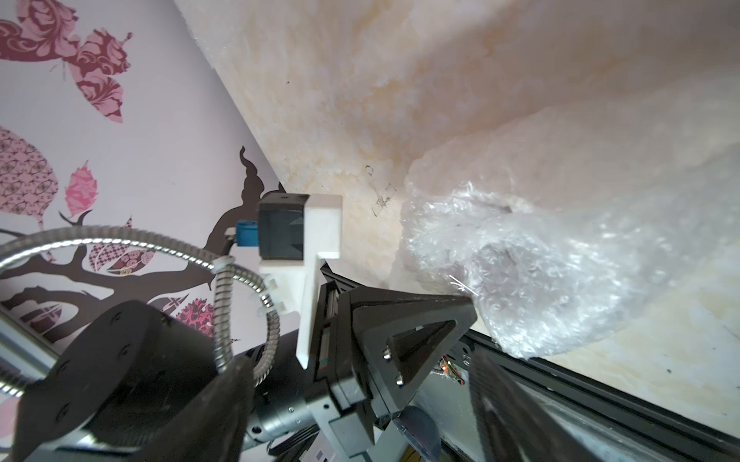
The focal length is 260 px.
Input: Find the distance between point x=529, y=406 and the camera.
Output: Maybe 6.7 centimeters.
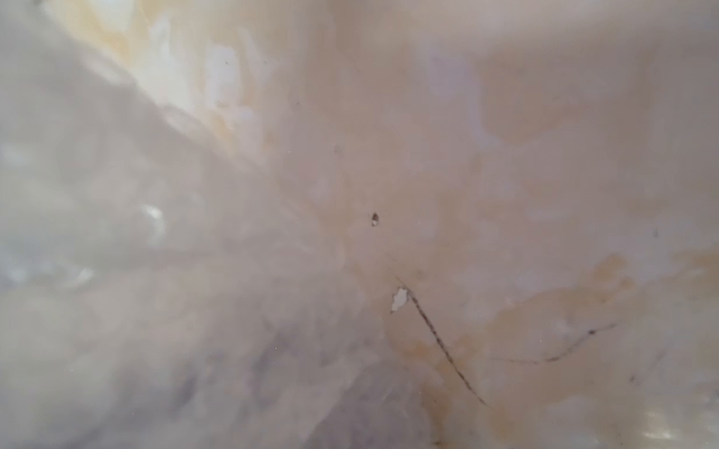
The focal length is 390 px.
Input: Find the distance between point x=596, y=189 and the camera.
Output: Maybe 8.3 centimeters.
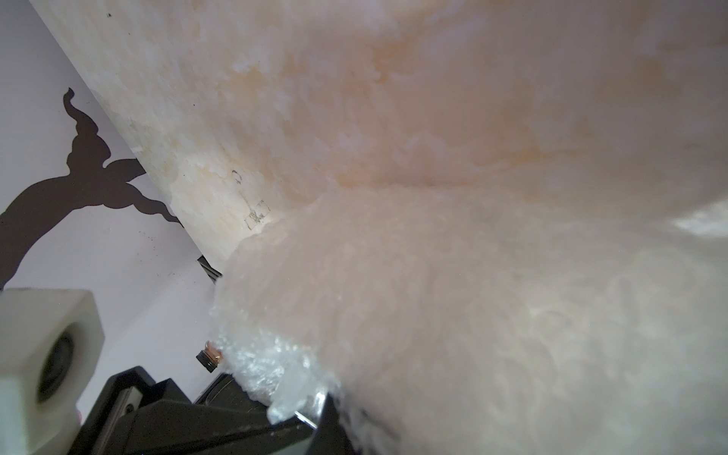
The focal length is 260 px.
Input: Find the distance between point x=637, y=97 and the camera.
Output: Maybe 6.5 centimeters.
